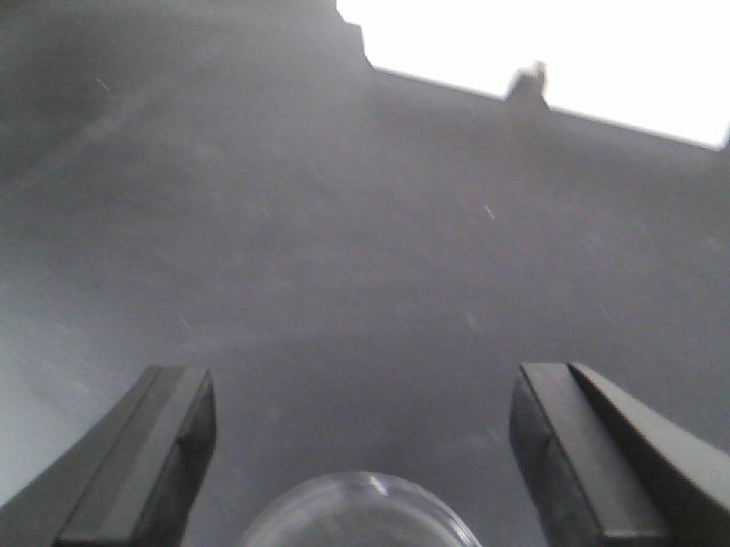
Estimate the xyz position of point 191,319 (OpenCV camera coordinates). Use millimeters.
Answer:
(-100, 37, 323)

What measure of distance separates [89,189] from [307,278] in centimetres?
18.1

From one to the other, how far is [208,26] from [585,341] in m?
0.461

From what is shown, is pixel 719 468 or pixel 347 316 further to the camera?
pixel 347 316

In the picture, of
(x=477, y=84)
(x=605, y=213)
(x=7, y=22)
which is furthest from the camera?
(x=7, y=22)

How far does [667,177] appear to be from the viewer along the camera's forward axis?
1.273 ft

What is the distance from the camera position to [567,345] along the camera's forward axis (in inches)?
11.93

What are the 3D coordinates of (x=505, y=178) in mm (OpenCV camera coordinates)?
(98, -54, 394)

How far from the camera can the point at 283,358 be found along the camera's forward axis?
0.996 feet

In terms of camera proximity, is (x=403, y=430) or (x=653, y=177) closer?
(x=403, y=430)

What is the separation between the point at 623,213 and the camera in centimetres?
36.7

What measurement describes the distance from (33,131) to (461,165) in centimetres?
33.7

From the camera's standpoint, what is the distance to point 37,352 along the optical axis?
0.312m

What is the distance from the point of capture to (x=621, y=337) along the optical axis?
1.002ft

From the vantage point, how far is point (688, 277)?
331 millimetres

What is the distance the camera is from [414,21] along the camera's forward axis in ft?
1.406

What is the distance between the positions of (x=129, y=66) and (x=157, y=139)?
122mm

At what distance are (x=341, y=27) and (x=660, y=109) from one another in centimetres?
29.8

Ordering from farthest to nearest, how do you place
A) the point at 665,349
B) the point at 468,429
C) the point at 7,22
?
the point at 7,22, the point at 665,349, the point at 468,429

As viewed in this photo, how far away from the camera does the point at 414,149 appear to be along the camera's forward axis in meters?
0.419

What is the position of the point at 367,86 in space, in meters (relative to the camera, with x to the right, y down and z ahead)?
(0.002, -0.144, 0.477)

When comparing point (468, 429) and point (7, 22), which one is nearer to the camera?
point (468, 429)

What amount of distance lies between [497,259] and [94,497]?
0.975 feet
